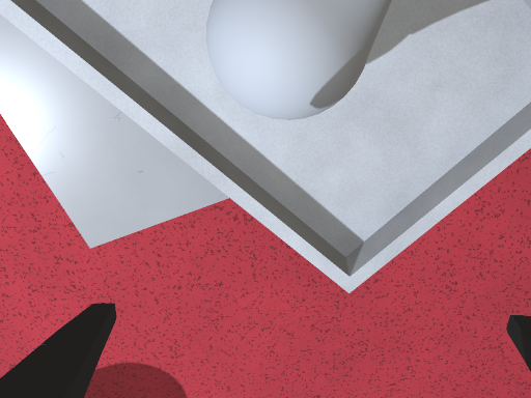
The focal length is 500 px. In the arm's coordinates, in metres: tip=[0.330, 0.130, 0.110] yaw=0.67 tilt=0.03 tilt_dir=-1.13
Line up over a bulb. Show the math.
Bulb: at (291, 51)
Going straight down, the gripper lands at: (297, 141)
Error right in the image ≈ -0.006 m
Error up in the image ≈ 0.048 m
Image right, in the arm's axes = (cos(yaw), sin(yaw)) = (cos(0.67), sin(0.67)) = (0.784, 0.621)
Image up, in the arm's axes = (-sin(yaw), cos(yaw)) = (-0.621, 0.784)
Move = error right × image right + error up × image up = -0.006 × (0.784, 0.621) + 0.048 × (-0.621, 0.784) = (-0.035, 0.034) m
Target = tip + move = (0.330, 0.130) + (-0.035, 0.034) = (0.295, 0.164) m
Length of the move = √((-0.035)² + 0.034²) = 0.049 m
Lined up before moving (within 0.02 m)? 0.049 ≥ 0.02, so no
